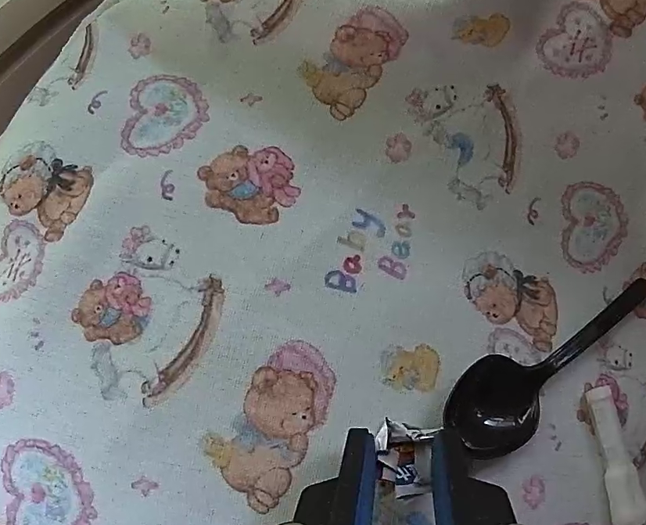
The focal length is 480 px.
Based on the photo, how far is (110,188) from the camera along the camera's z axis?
14.8 centimetres

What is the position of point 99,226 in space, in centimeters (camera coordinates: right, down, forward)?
(-7.2, -1.3, 14.3)

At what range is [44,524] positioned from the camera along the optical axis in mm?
104

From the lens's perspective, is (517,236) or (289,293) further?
(517,236)

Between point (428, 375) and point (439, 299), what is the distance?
0.026m

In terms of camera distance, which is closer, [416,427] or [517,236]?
[416,427]

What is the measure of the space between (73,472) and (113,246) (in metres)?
0.068

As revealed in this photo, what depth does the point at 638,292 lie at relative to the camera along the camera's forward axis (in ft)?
0.542

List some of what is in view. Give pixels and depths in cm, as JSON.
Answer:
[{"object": "white paper stick", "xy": [616, 469], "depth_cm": 12.8}, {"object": "teddy-bear cloth", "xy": [479, 110], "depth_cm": 16.2}, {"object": "small crumpled wrapper", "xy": [402, 456], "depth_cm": 12.4}, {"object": "black plastic spoon", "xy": [518, 384], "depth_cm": 13.4}]

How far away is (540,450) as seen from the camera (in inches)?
5.32

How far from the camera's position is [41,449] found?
0.371 ft

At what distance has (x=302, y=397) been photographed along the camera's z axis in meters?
0.132

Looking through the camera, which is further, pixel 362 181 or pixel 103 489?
pixel 362 181

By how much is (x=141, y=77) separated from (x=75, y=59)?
3.1cm

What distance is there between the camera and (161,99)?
16.3cm

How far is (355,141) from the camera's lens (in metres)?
0.168

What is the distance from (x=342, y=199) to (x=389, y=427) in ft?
0.249

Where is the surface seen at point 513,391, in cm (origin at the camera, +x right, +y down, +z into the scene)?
(5.7, 3.9, 13.3)
